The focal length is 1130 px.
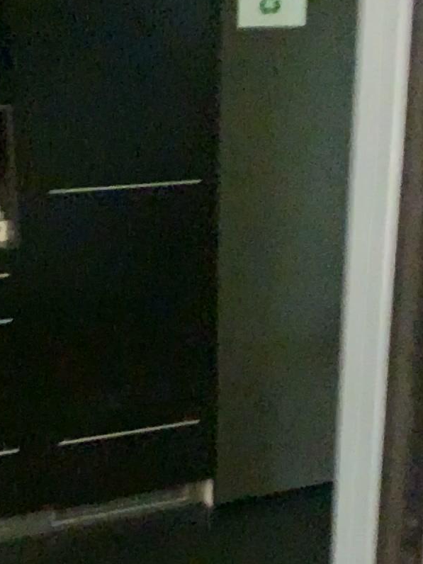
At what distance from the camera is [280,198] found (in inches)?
134

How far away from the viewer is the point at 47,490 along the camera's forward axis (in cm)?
327

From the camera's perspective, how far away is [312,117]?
3389 mm

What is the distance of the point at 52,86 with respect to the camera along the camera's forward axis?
3017mm

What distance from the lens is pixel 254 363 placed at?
3473mm

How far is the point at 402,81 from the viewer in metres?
0.37

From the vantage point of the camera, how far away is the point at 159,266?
3.27 metres

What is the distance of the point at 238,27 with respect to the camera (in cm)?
322

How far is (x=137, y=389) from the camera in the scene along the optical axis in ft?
10.9
